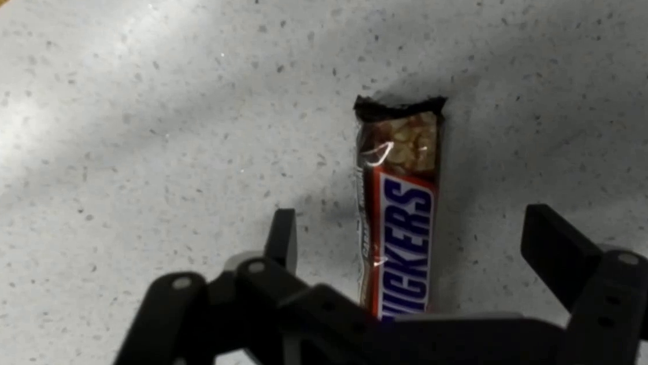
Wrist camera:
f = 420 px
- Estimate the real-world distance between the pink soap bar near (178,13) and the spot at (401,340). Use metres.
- Pink soap bar not found
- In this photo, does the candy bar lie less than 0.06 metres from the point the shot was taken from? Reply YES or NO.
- NO
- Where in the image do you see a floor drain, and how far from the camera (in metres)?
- No floor drain in this image
